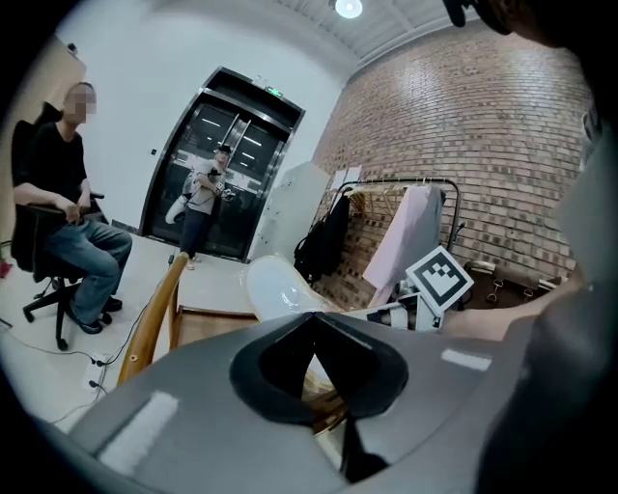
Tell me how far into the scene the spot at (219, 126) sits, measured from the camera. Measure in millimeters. Roughly 1915 mm.
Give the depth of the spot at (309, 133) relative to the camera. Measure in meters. Roughly 2.610 m.
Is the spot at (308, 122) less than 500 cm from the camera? Yes.
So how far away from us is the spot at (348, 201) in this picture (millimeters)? Roughly 1133 mm.
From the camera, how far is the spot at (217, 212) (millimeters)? Roughly 2323 mm.
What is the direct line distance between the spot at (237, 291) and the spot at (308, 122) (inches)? Roughly 133.7 in.
